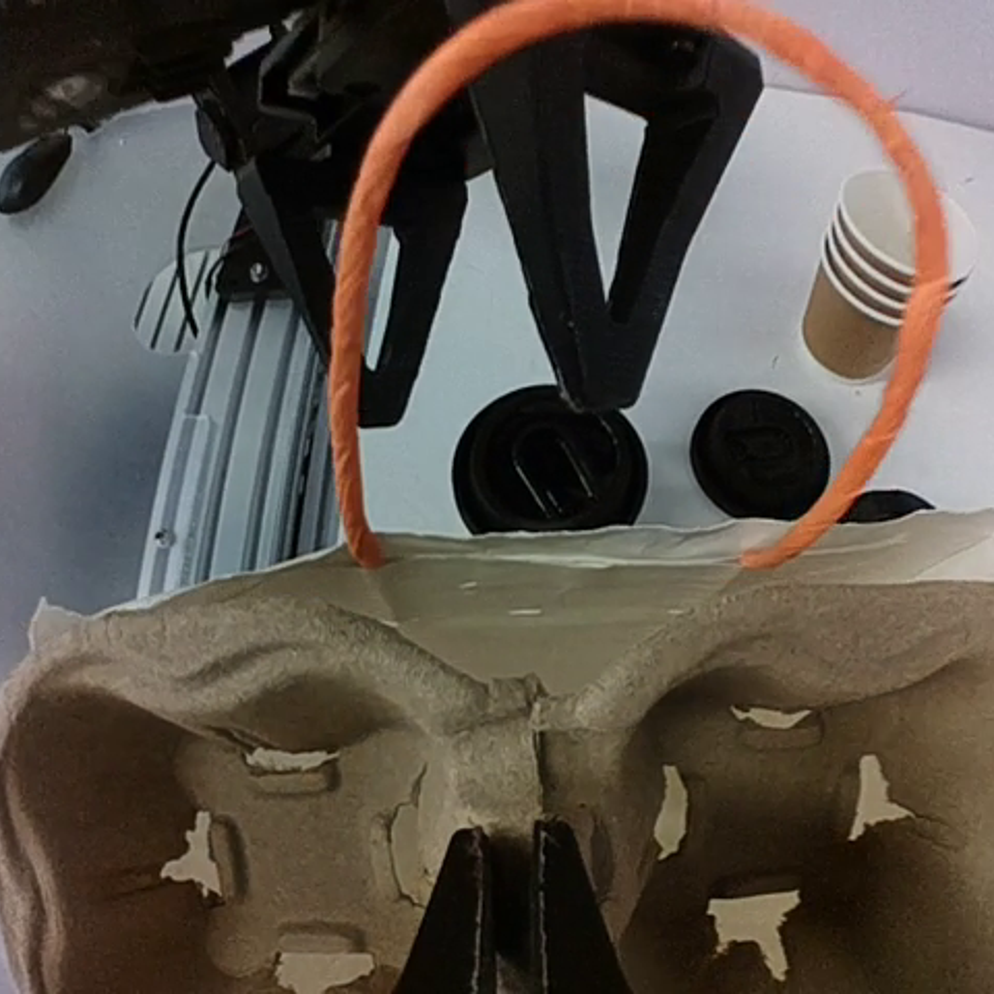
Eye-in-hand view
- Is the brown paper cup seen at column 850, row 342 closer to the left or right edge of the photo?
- Right
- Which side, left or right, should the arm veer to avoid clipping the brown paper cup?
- Left
